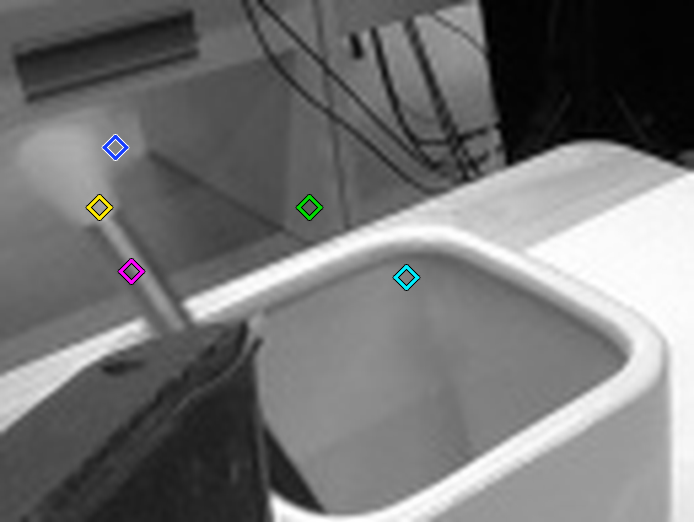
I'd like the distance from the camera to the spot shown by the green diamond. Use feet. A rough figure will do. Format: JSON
{"estimate_ft": 6}

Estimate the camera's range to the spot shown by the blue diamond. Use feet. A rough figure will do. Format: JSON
{"estimate_ft": 7}

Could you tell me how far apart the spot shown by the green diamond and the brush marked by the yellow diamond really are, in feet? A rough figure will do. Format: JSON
{"estimate_ft": 5}

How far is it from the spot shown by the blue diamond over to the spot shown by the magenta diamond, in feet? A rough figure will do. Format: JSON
{"estimate_ft": 6}

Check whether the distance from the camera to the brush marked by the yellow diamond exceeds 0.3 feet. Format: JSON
{"estimate": true}

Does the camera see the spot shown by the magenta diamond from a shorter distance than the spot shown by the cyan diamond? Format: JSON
{"estimate": true}

